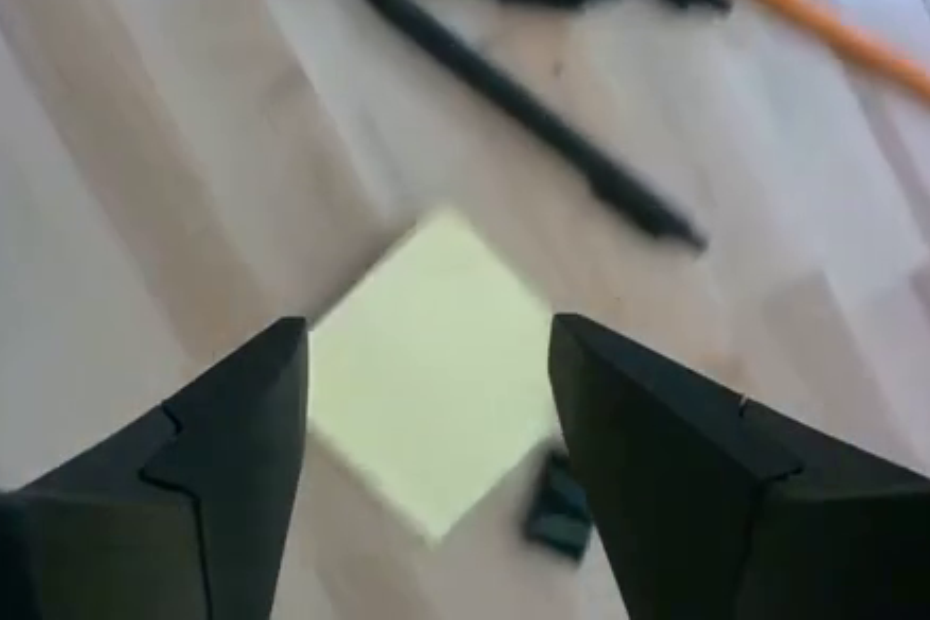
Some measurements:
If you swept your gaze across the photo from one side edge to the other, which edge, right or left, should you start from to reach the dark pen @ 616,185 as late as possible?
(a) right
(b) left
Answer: (b) left
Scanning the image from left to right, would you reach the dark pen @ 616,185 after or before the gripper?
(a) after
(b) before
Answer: (a) after
